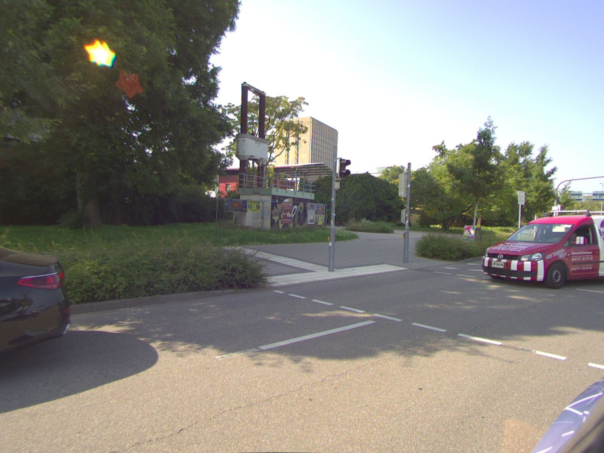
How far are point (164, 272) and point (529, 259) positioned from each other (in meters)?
8.40

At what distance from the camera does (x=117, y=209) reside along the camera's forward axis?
67.5 ft

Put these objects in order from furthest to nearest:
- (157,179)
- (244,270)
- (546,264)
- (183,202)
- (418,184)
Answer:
(418,184) → (183,202) → (157,179) → (546,264) → (244,270)

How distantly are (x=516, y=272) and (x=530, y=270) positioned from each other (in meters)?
0.33

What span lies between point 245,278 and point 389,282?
360 centimetres

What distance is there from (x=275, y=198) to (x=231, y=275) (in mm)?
14056

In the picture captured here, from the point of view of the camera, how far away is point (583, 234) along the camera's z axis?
416 inches

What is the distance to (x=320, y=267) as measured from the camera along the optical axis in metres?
11.3

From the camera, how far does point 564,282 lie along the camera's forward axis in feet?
30.9

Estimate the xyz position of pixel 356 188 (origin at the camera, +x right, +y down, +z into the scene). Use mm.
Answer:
(5963, -4087, 42056)

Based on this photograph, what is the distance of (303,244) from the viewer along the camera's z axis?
17287 mm

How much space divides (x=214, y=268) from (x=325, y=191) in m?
37.6

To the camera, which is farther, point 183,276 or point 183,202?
point 183,202

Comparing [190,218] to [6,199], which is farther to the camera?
[190,218]

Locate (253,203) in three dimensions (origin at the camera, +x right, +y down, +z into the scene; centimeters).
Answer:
(-266, -120, 2031)

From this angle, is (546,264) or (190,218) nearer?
(546,264)

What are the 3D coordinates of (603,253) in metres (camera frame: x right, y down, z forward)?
(7.45, 0.64, 9.86)

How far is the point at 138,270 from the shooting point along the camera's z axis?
665 cm

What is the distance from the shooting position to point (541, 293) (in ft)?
27.4

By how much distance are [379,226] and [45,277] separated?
29.7 metres

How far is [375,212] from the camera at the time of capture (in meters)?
42.5

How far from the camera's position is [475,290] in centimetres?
846

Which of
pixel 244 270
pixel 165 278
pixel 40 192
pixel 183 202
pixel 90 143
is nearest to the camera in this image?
pixel 165 278
